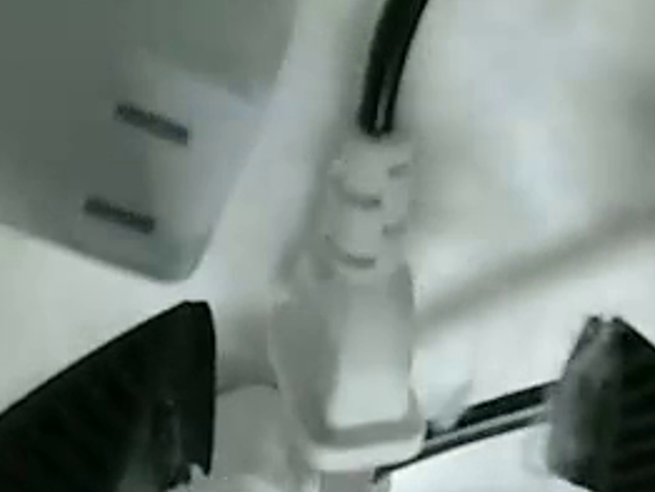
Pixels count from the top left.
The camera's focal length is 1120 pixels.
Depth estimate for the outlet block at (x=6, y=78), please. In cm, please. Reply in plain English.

Seen from the camera, the outlet block at (x=6, y=78) lies at a depth of 9.7 centimeters.

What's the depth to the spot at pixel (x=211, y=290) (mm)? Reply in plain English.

The spot at pixel (x=211, y=290) is at a depth of 139 millimeters.

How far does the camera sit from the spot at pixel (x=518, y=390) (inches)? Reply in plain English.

From where the picture was taken, the spot at pixel (x=518, y=390) is about 5.3 inches away.

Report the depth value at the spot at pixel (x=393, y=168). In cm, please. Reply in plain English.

The spot at pixel (x=393, y=168) has a depth from the camera of 11.0 centimeters.

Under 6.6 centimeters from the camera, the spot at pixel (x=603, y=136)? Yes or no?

No

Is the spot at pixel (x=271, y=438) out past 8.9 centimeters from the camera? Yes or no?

Yes

